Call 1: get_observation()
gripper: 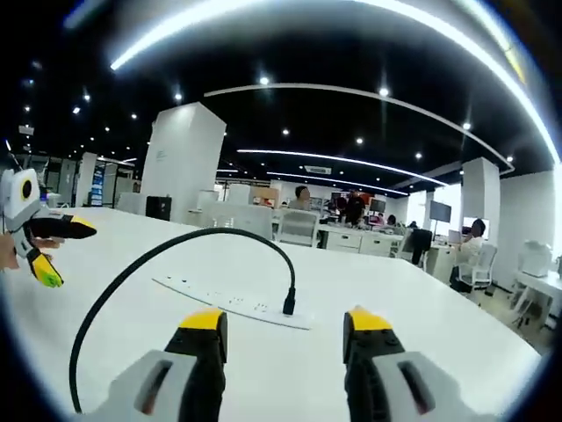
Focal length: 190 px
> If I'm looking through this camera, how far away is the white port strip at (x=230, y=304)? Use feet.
0.9 feet
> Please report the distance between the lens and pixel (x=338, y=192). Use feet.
17.0 feet
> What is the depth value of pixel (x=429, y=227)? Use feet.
15.3 feet
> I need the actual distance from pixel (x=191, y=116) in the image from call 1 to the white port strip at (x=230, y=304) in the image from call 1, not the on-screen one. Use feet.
9.9 feet
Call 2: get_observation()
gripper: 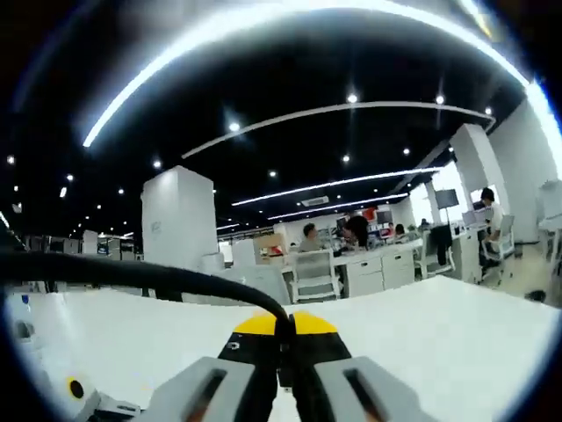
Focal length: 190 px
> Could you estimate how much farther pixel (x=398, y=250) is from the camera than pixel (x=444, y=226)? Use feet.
1.2 feet
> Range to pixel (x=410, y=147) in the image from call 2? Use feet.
11.4 feet
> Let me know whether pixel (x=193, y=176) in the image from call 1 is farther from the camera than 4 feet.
Yes
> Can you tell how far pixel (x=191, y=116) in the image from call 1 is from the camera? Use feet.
7.5 feet
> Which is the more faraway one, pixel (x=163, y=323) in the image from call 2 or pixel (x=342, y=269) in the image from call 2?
Pixel (x=342, y=269) in the image from call 2
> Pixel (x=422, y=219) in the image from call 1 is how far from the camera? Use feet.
15.7 feet
